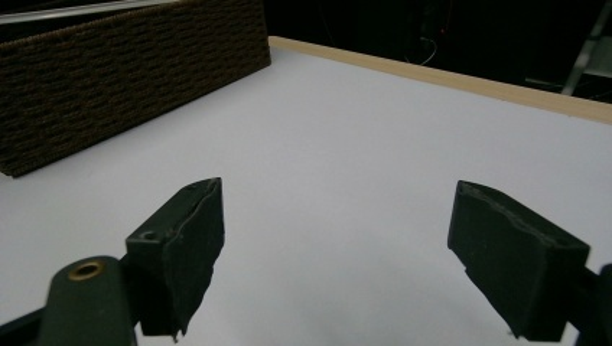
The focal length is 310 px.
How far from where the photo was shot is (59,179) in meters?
0.334

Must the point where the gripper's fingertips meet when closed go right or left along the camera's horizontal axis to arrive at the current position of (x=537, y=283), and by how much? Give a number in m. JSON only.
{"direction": "right", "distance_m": 0.041}

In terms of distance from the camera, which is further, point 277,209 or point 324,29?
point 324,29

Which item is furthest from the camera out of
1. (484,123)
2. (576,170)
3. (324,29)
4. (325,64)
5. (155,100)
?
(324,29)

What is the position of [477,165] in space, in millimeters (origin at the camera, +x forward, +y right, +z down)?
(283, 156, -8)

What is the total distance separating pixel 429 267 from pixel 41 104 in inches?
15.77

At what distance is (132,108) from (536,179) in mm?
437

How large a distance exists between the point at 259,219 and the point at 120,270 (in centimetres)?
19.9

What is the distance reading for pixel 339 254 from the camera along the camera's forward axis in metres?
0.226

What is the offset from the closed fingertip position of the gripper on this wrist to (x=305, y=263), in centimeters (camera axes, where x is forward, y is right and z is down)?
(11.2, -0.9, 5.5)

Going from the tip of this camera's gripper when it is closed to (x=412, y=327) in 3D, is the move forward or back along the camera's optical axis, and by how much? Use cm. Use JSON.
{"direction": "forward", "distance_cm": 7.0}

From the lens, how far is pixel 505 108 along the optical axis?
348 millimetres

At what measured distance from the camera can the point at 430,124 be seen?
0.341 metres

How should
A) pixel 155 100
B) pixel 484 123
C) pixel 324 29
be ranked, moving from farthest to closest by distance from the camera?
1. pixel 324 29
2. pixel 155 100
3. pixel 484 123

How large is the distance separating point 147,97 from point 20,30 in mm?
127

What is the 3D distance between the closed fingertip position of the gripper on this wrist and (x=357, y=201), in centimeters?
15.7

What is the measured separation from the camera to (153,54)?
1.248 ft

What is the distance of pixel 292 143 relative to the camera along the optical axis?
0.339 meters

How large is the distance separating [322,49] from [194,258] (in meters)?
0.601

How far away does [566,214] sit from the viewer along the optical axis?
0.758 ft

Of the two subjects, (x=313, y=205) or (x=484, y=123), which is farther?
(x=484, y=123)

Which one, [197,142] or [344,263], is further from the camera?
[197,142]

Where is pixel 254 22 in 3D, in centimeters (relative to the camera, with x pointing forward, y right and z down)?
(46.7, -7.5, -22.8)

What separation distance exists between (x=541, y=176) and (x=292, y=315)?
23.5 cm

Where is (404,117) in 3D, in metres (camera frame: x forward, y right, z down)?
(0.356, 0.114, -0.065)

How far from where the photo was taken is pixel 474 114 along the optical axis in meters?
0.347

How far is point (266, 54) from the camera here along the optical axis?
0.505m
